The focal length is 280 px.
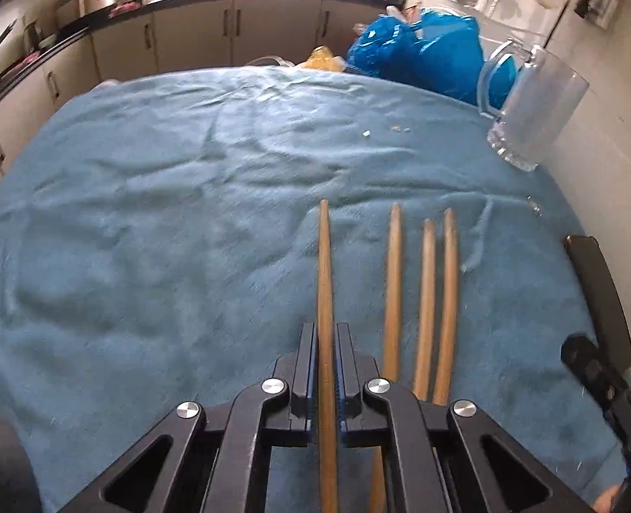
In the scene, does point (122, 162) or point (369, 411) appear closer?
point (369, 411)

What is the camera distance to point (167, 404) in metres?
0.100

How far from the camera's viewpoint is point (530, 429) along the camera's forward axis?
0.348ft

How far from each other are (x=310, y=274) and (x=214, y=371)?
0.227 ft

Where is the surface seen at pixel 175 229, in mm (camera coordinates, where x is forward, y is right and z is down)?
(149, -83, -16)

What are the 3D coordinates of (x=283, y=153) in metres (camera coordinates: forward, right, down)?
(0.194, -0.024, -0.076)

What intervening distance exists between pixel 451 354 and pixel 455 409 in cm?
7.5

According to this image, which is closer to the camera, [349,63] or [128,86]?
[128,86]

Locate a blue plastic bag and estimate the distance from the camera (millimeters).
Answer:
[418,52], 410 millimeters

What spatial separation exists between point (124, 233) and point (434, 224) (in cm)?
20.4

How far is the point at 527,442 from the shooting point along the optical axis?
0.332 feet

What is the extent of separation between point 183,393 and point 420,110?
340mm

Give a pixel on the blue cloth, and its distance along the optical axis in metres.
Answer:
[148, 229], 0.146 metres

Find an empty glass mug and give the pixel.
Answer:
(533, 107)

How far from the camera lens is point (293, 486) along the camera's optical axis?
0.089 metres

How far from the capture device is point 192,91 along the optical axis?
0.239 meters

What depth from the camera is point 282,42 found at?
921 millimetres

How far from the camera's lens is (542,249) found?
18.6 cm

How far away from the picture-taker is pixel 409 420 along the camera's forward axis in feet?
0.201

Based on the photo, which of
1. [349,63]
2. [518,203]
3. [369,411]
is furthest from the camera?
[349,63]
